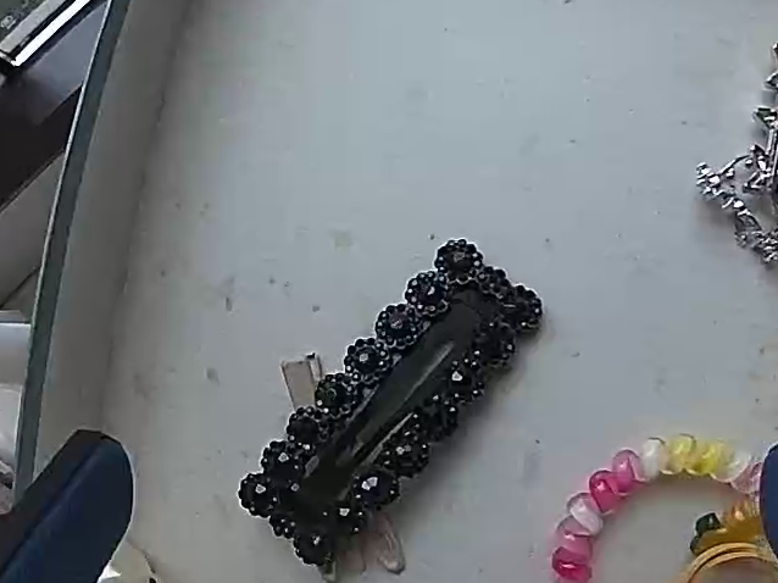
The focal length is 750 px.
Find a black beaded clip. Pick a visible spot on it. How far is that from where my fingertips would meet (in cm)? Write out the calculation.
Where the fingertips would meet: at (440, 418), depth ≈ 13.1 cm
Black beaded clip: at (374, 421), depth ≈ 16.5 cm
Forward = object depth - fingertip depth = 16.5 - 13.1 = 3.4 cm
Right of the fingertips ≈ -1.5 cm
Down from the fingertips ≈ 1.0 cm
Distance = √(forward² + right² + down²) = √(3.4² + (-1.5)² + 1.0²) = 3.8 cm
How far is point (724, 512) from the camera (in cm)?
15.8
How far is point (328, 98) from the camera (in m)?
0.191
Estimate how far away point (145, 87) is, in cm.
18.7
